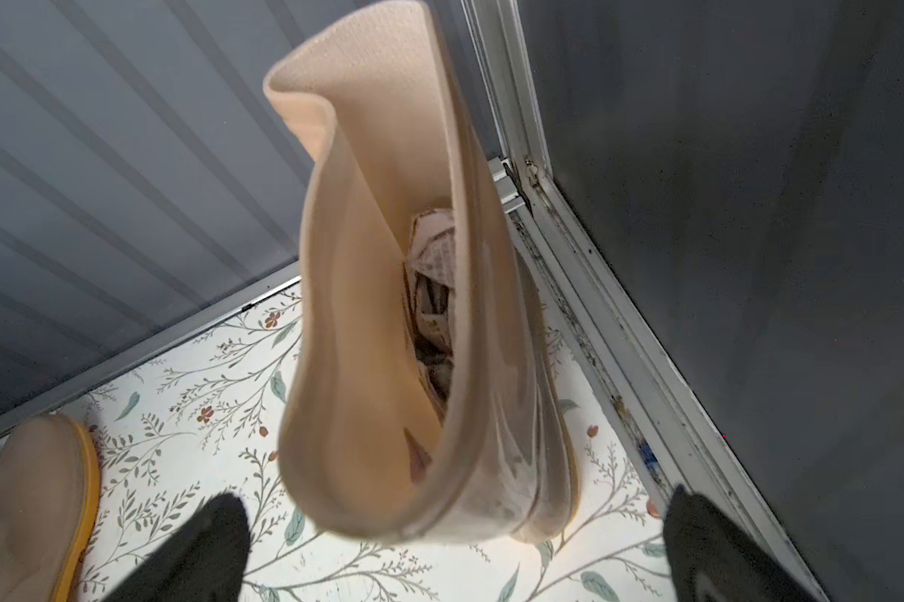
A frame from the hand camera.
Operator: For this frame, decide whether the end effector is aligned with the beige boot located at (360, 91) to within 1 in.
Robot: no
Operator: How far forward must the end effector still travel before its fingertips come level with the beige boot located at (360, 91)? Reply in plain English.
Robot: Along the tool axis, the beige boot located at (360, 91) sits beyond the tool tip by 0.118 m.
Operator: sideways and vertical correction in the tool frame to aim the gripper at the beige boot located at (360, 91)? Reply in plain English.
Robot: The alignment correction needed for the beige boot located at (360, 91) in the tool frame is 0.038 m left and 0.053 m up.
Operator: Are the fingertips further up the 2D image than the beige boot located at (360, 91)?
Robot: No.
